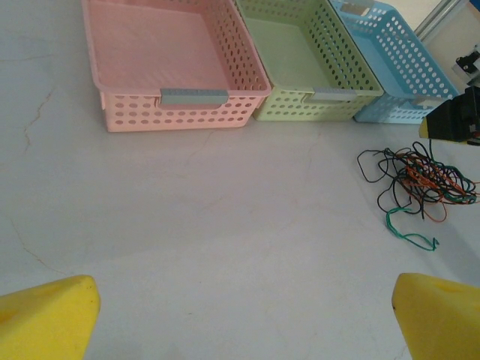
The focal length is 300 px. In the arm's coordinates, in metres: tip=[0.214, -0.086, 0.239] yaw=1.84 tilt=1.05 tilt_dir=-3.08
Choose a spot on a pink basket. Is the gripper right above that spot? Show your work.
Pink basket: at (177, 65)
Where the gripper would land: (165, 339)
Error right in the image ≈ -0.032 m (measured in the arm's xy plane; from this camera angle, the point appears right of the landing spot)
Error up in the image ≈ 0.373 m
Image right, in the arm's axes = (cos(yaw), sin(yaw)) = (cos(1.84), sin(1.84)) = (-0.266, 0.964)
Image up, in the arm's axes = (-sin(yaw), cos(yaw)) = (-0.964, -0.266)
Move = error right × image right + error up × image up = -0.032 × (-0.266, 0.964) + 0.373 × (-0.964, -0.266) = (-0.351, -0.130) m
New position = tip + move = (0.214, -0.086) + (-0.351, -0.130) = (-0.137, -0.216) m
Distance to move = √((-0.351)² + (-0.130)²) = 0.374 m
Lined up (within 0.02 m)? 0.374 ≥ 0.02, so no
